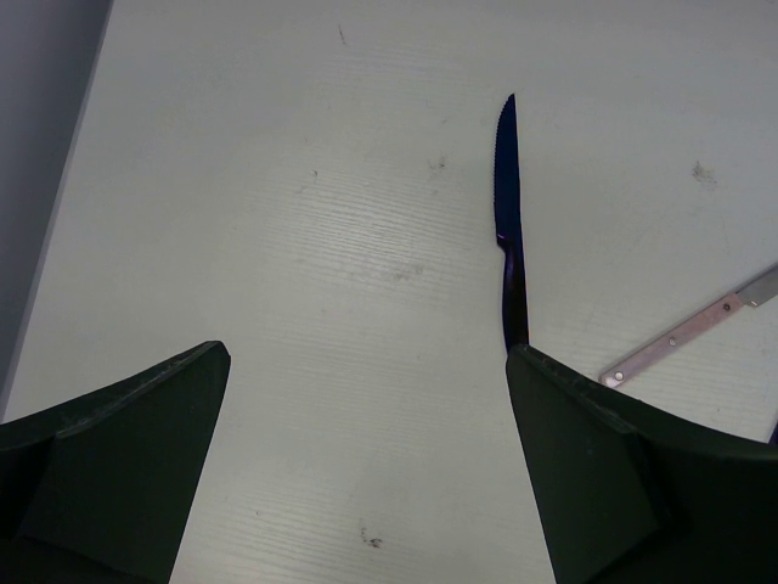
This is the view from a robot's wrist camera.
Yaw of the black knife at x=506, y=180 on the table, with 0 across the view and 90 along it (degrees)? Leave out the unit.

89

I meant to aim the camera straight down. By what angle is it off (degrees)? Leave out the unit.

8

